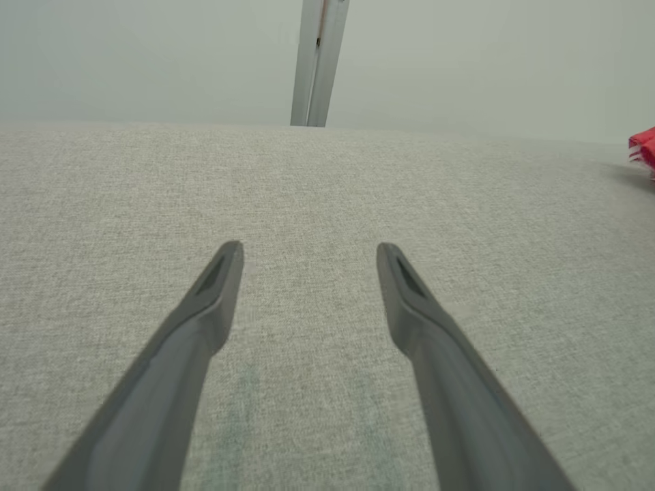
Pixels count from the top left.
please estimate depth for pixel <610, 391>
Roughly is fine.
=> Roughly 169 millimeters.
please estimate depth for pixel <608, 338>
Roughly is fine.
=> Roughly 193 millimeters.
please estimate depth for pixel <594, 406>
Roughly is fine.
=> Roughly 161 millimeters.
